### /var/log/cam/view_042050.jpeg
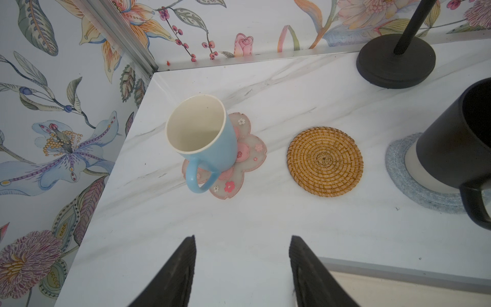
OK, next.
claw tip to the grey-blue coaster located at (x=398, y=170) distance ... 259 mm.
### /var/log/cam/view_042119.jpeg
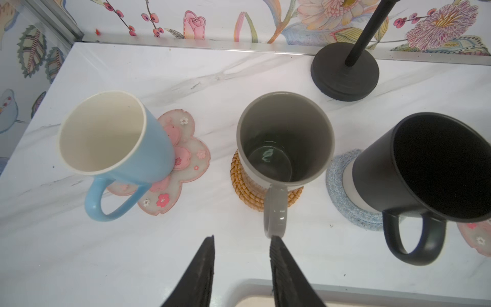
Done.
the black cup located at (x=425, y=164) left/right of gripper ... Right.
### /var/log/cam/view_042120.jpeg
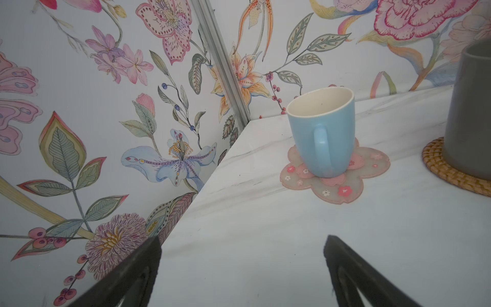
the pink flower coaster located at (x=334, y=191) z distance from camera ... 236 mm.
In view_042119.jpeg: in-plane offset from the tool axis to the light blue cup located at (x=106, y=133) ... Left: 157 mm, up: 13 mm.
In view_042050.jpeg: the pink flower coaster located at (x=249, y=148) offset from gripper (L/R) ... Right: 15 mm.
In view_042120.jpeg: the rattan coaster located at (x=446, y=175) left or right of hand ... Right.
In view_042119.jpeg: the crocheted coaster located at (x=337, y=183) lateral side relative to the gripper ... Right.
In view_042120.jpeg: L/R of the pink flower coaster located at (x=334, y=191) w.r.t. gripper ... Right.
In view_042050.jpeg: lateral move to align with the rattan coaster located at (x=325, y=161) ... Right: 129 mm.
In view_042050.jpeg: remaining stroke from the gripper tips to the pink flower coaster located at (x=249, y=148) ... 211 mm.
